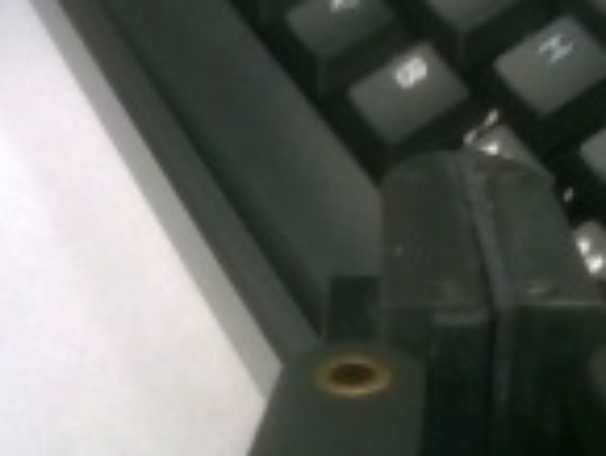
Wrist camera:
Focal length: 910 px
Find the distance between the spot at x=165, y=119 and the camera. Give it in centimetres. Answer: approx. 14.3 centimetres
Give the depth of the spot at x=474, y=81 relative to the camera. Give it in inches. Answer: approx. 5.2 inches
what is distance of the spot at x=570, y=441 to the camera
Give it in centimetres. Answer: approx. 7.5 centimetres
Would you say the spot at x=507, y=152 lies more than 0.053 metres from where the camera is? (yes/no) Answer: yes
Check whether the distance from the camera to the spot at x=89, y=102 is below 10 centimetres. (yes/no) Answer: no
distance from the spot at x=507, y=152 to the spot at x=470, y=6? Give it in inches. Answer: approx. 1.0 inches
